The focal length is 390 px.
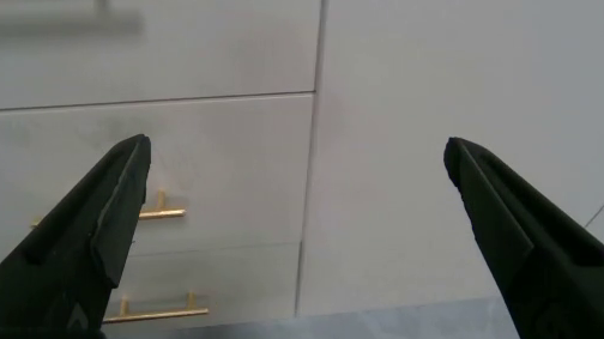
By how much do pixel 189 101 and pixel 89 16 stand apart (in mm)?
109

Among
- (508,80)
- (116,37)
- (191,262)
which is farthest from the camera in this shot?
(191,262)

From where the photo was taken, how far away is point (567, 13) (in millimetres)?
358

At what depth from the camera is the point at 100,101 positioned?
1.104ft

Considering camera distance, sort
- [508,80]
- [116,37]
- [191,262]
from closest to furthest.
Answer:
1. [116,37]
2. [508,80]
3. [191,262]

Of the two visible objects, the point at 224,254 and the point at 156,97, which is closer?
the point at 156,97

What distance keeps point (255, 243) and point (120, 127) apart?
26.0 centimetres

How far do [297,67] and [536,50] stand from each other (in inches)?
9.08

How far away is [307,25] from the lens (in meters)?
0.322

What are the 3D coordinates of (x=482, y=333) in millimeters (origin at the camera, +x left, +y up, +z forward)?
(-356, -326, 809)

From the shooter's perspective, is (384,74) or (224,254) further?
(224,254)

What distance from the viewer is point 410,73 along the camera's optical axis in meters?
0.379

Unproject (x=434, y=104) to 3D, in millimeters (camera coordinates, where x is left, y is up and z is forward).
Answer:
(-136, 67, 414)

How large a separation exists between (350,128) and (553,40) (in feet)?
0.670

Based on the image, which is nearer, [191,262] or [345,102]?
[345,102]

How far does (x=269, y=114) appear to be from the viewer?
0.382m

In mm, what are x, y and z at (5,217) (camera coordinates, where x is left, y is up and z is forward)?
(347, -56, 427)

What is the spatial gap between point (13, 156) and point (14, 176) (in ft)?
0.105

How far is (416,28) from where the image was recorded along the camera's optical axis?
34.4cm

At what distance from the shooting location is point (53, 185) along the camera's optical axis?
0.400 metres

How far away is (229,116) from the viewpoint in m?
0.375

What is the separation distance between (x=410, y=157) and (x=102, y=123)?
33.8 cm

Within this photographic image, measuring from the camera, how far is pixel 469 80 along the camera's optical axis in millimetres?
398
